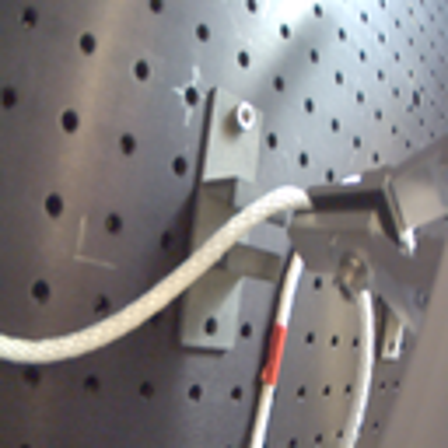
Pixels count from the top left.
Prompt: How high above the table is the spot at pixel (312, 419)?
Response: roughly 0 mm

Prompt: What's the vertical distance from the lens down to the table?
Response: roughly 137 mm

